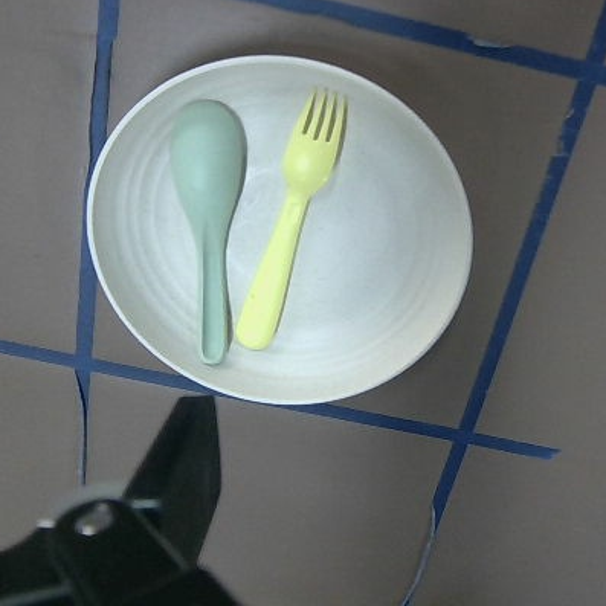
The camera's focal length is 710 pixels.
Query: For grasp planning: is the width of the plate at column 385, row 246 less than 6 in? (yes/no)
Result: No
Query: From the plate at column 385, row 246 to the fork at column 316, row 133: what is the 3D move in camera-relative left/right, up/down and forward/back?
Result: Left 1.4 in; up 2.3 in; back 1.5 in
